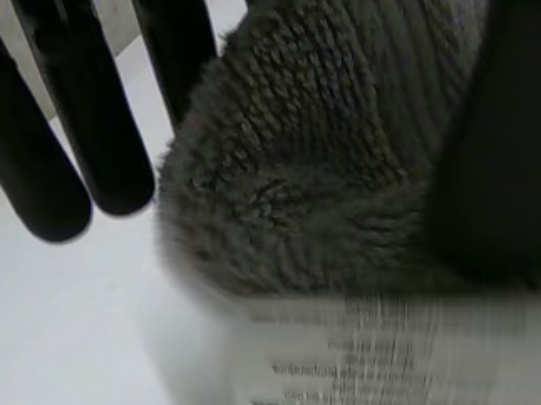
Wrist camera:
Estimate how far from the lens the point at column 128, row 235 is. About 0.354 m
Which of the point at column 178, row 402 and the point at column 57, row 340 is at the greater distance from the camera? The point at column 57, row 340
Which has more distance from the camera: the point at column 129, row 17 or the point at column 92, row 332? The point at column 129, row 17
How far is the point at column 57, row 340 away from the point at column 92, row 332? About 0.028 m
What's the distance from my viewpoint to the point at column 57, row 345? About 0.310 m
